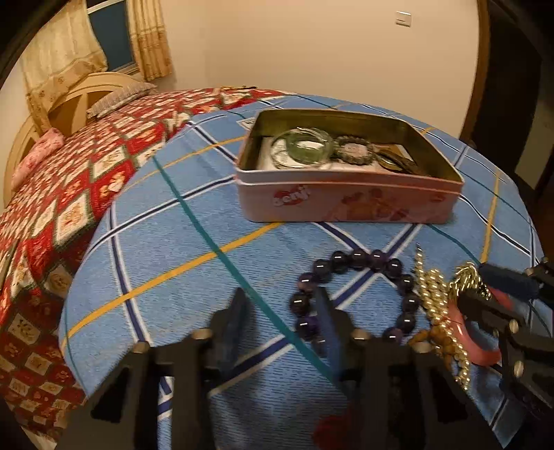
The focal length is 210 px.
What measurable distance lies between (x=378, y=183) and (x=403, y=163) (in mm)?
99

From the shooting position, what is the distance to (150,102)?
2.619ft

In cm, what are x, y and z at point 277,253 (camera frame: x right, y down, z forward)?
(-0.1, 1.1, 15.2)

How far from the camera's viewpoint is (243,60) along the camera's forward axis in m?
1.38

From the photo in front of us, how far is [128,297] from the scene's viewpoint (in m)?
0.12

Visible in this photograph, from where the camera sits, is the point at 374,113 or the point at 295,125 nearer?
the point at 295,125

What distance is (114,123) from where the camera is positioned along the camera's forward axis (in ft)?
2.14

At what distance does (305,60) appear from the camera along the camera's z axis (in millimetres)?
1090

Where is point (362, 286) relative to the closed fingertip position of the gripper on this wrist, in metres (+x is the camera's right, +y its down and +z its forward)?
(0.055, -0.003, 0.000)

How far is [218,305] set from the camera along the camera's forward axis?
12.3 cm

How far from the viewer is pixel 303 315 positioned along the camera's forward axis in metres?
0.12

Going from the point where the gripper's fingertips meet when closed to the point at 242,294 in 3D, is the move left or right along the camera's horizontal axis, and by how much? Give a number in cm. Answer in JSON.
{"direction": "left", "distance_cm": 2.0}

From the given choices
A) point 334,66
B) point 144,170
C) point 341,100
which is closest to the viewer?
point 144,170

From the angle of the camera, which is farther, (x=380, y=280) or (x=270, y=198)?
(x=270, y=198)

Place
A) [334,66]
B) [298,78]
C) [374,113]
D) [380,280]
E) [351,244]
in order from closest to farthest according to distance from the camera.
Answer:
[380,280] → [351,244] → [374,113] → [334,66] → [298,78]

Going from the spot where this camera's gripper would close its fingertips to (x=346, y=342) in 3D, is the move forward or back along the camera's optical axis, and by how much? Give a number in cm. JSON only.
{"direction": "back", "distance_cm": 5.8}

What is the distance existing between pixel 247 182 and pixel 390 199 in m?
0.11

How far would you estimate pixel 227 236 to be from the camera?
162 mm

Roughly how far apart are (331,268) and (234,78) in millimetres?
2182

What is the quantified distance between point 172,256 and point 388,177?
0.556ft

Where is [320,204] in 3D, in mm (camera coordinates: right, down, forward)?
(31, -26, 156)

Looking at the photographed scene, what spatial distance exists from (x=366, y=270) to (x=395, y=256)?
0.095 ft

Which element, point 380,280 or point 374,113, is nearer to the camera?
point 380,280

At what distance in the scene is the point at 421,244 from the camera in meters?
0.15

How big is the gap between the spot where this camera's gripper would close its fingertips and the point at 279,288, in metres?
0.004

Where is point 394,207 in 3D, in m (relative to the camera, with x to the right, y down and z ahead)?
(0.094, -0.025, 0.153)

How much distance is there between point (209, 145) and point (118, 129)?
61.0 centimetres
